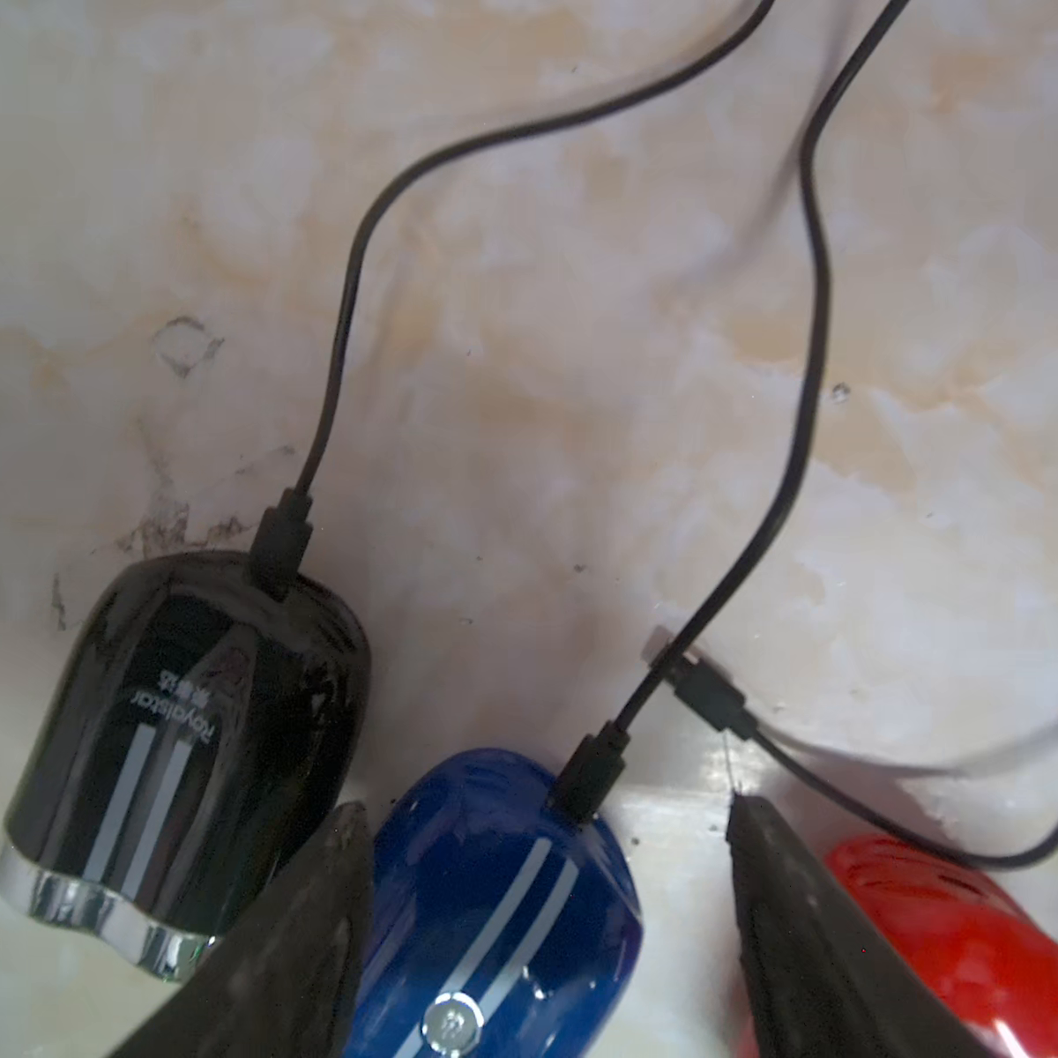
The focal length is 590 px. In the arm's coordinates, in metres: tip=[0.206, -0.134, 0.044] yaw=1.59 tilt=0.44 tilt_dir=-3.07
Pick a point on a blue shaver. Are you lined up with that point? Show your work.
Blue shaver: at (495, 916)
Going straight down, the gripper lands at: (544, 791)
Offset right in the image: about -0.008 m
Offset up in the image: about -0.014 m
Image right, in the arm's axes = (cos(yaw), sin(yaw)) = (cos(1.59), sin(1.59)) = (-0.019, 1.000)
Image up, in the arm's axes = (-sin(yaw), cos(yaw)) = (-1.000, -0.019)
Move = offset right * image right + offset up * image up = -0.008 * (-0.019, 1.000) + (-0.014) * (-1.000, -0.019) = (0.014, -0.008) m
Goal = tip + move = (0.206, -0.134) + (0.014, -0.008) = (0.220, -0.142) m
Distance to move = sqrt(0.014^2 + (-0.008)^2) = 0.016 m
Lined up (within 0.02 m)? 0.016 < 0.02, so yes
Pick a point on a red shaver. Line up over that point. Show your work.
Red shaver: at (964, 944)
Going straight down, the gripper lands at: (544, 791)
Offset right in the image: about 0.074 m
Offset up in the image: about -0.021 m
Image right, in the arm's axes = (cos(yaw), sin(yaw)) = (cos(1.59), sin(1.59)) = (-0.019, 1.000)
Image up, in the arm's axes = (-sin(yaw), cos(yaw)) = (-1.000, -0.019)
Move = offset right * image right + offset up * image up = 0.074 * (-0.019, 1.000) + (-0.021) * (-1.000, -0.019) = (0.020, 0.074) m
Goal = tip + move = (0.206, -0.134) + (0.020, 0.074) = (0.226, -0.060) m
Distance to move = sqrt(0.020^2 + 0.074^2) = 0.077 m
Lined up before the move (within 0.02 m)? 0.077 >= 0.02, so no
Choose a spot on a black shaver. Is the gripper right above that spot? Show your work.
Black shaver: at (186, 762)
Going straight down, the gripper lands at: (544, 791)
Offset right in the image: about -0.061 m
Offset up in the image: about 0.010 m
Image right, in the arm's axes = (cos(yaw), sin(yaw)) = (cos(1.59), sin(1.59)) = (-0.019, 1.000)
Image up, in the arm's axes = (-sin(yaw), cos(yaw)) = (-1.000, -0.019)
Move = offset right * image right + offset up * image up = -0.061 * (-0.019, 1.000) + 0.010 * (-1.000, -0.019) = (-0.009, -0.061) m
Goal = tip + move = (0.206, -0.134) + (-0.009, -0.061) = (0.197, -0.195) m
Distance to move = sqrt((-0.009)^2 + (-0.061)^2) = 0.062 m
Lined up (within 0.02 m)? 0.062 >= 0.02, so no
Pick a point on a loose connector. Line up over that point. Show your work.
Loose connector: at (706, 690)
Going straight down, the gripper lands at: (544, 791)
Offset right in the image: about 0.034 m
Offset up in the image: about 0.013 m
Image right, in the arm's axes = (cos(yaw), sin(yaw)) = (cos(1.59), sin(1.59)) = (-0.019, 1.000)
Image up, in the arm's axes = (-sin(yaw), cos(yaw)) = (-1.000, -0.019)
Move = offset right * image right + offset up * image up = 0.034 * (-0.019, 1.000) + 0.013 * (-1.000, -0.019) = (-0.014, 0.034) m
Goal = tip + move = (0.206, -0.134) + (-0.014, 0.034) = (0.192, -0.100) m
Distance to move = sqrt((-0.014)^2 + 0.034^2) = 0.037 m
Lined up before the move (within 0.02 m)? 0.037 >= 0.02, so no
